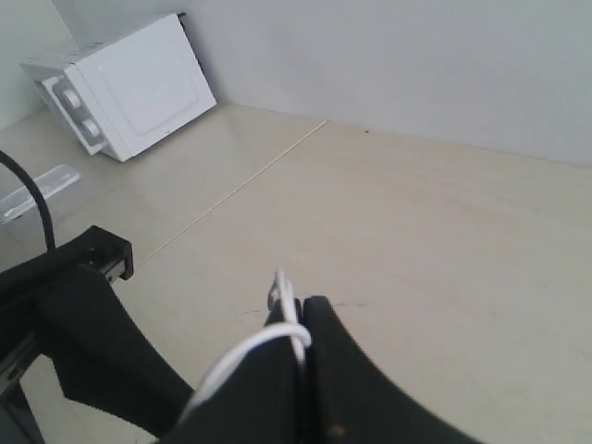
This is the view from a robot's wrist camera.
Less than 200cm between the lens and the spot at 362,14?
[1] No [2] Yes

[2] Yes

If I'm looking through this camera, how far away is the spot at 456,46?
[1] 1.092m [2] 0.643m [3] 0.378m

[2] 0.643m

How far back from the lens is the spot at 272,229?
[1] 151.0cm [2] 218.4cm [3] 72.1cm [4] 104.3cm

[3] 72.1cm

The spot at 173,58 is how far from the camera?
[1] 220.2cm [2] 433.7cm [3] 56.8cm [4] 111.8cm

[4] 111.8cm

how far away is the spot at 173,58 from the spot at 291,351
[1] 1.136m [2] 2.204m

[1] 1.136m

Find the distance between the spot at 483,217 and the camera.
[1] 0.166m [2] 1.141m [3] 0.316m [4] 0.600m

[4] 0.600m

